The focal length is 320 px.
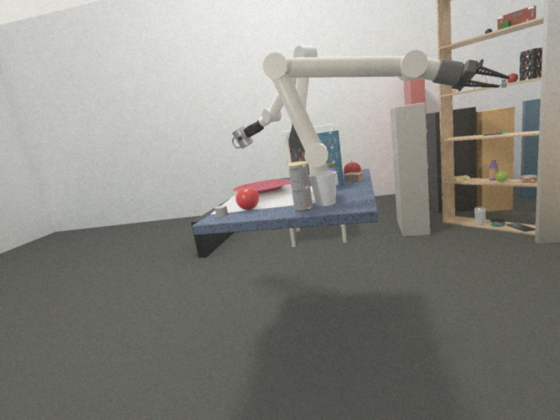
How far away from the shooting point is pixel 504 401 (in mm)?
945

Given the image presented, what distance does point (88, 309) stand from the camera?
1.933m

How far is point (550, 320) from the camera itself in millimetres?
1251

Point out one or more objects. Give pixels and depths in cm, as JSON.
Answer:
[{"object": "mug", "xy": [242, 141], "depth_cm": 169.2}, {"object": "cup", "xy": [323, 187], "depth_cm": 90.6}, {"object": "block", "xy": [353, 177], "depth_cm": 122.1}, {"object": "can", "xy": [300, 185], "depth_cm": 88.4}]

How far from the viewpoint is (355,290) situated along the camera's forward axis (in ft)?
5.543

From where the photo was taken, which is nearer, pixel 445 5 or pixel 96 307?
pixel 96 307

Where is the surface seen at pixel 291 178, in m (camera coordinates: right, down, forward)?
(0.032, -0.088, 0.892)

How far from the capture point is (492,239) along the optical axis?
2046 millimetres

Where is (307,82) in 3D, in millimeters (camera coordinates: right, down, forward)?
(109, -501, 1279)

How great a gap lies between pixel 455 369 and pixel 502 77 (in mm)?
917

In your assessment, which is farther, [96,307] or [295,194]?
[96,307]

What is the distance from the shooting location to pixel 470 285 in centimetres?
157.3

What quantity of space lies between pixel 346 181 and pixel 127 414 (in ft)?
3.705

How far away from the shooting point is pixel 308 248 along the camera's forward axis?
237.6 centimetres

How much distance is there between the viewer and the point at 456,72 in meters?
0.886

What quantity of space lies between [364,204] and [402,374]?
63.9cm

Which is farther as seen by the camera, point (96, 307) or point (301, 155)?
point (96, 307)

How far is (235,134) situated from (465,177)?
1.681 meters
